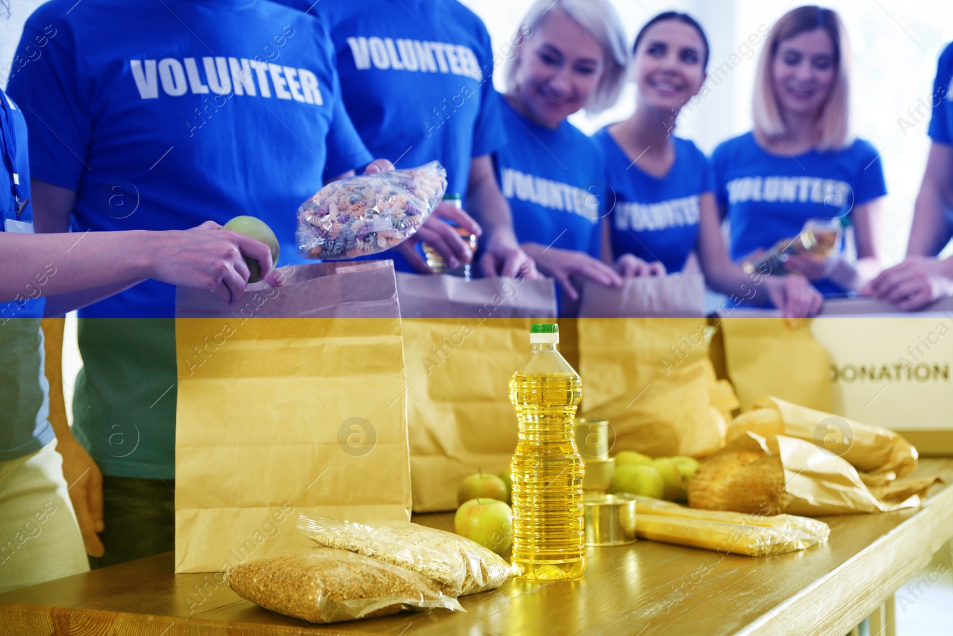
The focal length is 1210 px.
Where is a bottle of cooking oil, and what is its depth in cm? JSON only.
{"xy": [546, 464], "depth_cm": 130.0}
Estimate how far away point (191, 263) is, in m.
1.322
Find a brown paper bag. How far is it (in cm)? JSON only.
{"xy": [287, 413], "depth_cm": 135.2}
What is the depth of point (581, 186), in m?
2.175
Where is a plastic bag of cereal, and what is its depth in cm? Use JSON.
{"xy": [368, 213], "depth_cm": 141.8}
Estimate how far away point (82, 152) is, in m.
1.469
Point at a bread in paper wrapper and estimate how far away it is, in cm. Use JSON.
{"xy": [793, 481], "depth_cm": 154.3}
